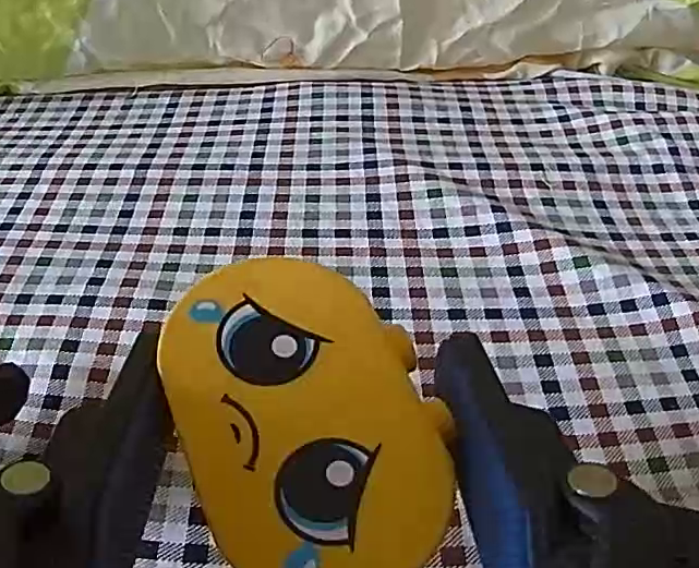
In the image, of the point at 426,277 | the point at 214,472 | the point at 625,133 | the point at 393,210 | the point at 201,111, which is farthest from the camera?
the point at 201,111

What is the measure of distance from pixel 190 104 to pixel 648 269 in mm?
261

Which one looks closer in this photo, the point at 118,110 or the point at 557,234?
the point at 557,234

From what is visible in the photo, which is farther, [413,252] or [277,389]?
[413,252]

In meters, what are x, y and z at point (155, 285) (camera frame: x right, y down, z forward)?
(-0.074, 0.002, 0.248)

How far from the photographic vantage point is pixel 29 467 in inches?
3.14

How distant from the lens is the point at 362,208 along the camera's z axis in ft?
0.96

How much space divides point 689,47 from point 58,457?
44.4 cm

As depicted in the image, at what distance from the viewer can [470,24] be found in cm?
36.6

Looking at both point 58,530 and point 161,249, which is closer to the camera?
point 58,530

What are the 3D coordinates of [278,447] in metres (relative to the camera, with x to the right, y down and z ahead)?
(-0.010, 0.025, 0.100)

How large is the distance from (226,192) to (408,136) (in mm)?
100

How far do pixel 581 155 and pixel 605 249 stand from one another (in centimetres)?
7.1

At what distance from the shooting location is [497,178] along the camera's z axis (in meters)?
0.31

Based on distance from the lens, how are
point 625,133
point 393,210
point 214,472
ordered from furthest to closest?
point 625,133
point 393,210
point 214,472

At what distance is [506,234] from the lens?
276 millimetres

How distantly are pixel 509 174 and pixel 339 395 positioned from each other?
9.11 inches

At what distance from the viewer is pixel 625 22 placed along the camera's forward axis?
375 millimetres

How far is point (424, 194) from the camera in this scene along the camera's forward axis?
0.976ft

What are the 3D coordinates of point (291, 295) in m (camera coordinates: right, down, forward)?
(-0.010, 0.002, 0.115)

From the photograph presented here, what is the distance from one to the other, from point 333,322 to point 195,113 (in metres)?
0.28

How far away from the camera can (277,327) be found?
111mm

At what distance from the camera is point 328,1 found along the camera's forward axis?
0.35m
